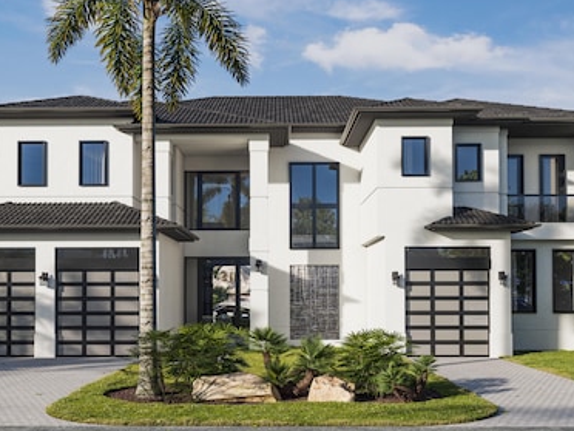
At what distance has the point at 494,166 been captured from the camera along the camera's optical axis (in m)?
22.3

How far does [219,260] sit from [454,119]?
29.5 feet

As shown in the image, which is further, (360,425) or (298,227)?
(298,227)

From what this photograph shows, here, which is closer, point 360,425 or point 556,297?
point 360,425

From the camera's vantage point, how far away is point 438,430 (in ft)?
34.3

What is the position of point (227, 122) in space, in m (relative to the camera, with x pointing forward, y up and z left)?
(22.59, 2.83, 1.82)

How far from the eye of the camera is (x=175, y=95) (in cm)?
1579

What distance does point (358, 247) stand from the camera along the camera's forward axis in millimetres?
23853

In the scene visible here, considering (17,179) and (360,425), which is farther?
(17,179)

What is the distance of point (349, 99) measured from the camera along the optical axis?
28.3 meters

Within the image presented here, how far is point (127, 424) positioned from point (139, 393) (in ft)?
7.31

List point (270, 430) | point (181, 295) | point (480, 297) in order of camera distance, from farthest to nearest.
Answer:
1. point (181, 295)
2. point (480, 297)
3. point (270, 430)

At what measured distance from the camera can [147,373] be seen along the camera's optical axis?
13.0 meters

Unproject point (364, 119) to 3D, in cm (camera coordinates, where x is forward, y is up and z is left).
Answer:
(2117, 272, -221)

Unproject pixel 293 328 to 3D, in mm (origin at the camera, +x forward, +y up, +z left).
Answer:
(23874, -3617, -217)

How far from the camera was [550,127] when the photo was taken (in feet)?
75.9

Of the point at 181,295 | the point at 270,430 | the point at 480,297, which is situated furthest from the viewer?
the point at 181,295

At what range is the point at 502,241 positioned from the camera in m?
20.5

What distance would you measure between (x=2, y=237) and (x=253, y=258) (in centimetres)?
733

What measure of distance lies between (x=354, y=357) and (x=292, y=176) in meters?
11.9

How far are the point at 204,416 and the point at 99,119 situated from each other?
13620 millimetres

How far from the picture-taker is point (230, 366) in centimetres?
1349

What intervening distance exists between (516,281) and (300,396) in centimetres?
1233
